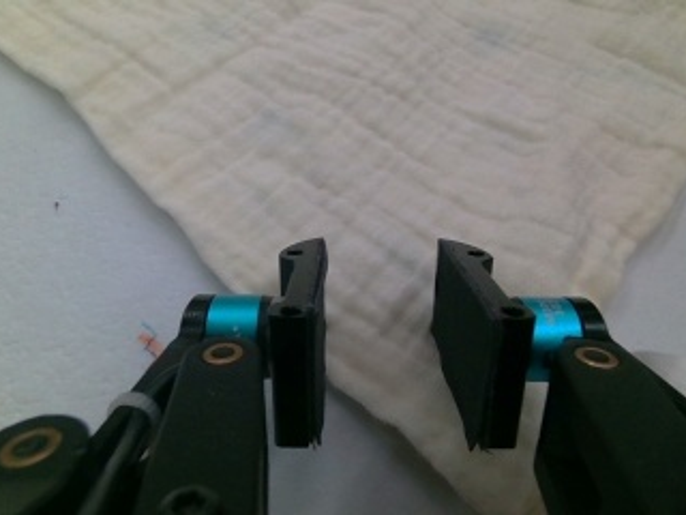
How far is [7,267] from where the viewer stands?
0.388ft

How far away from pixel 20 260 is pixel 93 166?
0.03m

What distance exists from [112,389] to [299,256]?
5.5cm

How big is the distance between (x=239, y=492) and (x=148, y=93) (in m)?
0.14

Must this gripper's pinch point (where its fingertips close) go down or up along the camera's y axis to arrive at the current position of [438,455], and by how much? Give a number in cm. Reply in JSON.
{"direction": "down", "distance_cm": 3.4}

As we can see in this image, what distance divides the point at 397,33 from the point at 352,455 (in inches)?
5.52

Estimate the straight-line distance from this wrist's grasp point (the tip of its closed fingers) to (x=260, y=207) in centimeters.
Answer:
4.0

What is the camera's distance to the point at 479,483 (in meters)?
0.08

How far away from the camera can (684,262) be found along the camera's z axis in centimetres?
12.4

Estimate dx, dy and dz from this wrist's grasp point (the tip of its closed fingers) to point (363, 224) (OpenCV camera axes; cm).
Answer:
(-0.3, -1.6, 1.3)

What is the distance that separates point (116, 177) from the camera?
13.3cm

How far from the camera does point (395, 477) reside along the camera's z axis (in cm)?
9.7

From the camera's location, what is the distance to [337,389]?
10.6cm

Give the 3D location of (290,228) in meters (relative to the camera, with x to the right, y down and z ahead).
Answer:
(-0.014, -0.008, 0.125)

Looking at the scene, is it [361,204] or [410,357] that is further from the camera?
[361,204]

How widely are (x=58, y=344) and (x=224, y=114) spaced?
8.0 centimetres

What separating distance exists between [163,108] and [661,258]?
0.15 m

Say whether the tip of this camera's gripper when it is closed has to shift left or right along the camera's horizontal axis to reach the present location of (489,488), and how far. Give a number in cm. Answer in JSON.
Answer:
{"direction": "right", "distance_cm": 1.8}

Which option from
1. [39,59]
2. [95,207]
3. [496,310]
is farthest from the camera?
[39,59]

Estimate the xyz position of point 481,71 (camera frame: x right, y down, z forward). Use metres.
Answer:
(0.047, -0.063, 0.157)

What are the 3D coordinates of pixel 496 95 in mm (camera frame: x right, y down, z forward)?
(50, -53, 151)

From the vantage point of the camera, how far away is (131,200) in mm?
129

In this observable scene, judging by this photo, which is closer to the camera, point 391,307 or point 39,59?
point 391,307

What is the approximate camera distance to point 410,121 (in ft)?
0.48

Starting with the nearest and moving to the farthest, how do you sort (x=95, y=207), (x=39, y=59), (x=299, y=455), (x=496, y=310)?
(x=496, y=310) → (x=299, y=455) → (x=95, y=207) → (x=39, y=59)

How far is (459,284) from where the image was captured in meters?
0.08

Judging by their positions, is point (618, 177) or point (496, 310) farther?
point (618, 177)
